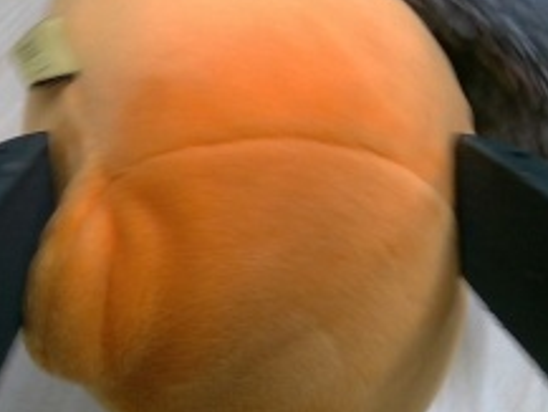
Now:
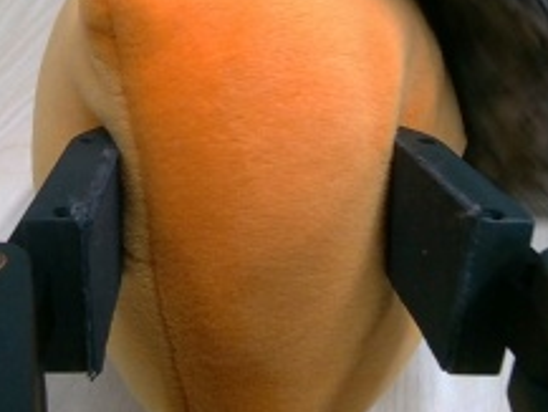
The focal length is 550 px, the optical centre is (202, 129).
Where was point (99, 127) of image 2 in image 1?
moved
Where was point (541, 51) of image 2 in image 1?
moved
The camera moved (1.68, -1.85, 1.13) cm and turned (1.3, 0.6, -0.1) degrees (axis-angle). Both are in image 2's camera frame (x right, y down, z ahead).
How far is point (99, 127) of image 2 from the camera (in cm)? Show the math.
Same point in image 1: it moved, so can't triangulate
Depth by eye ~ 9.3 cm
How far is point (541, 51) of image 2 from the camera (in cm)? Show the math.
Same point in image 1: it moved, so can't triangulate
Depth by eye ~ 10.8 cm
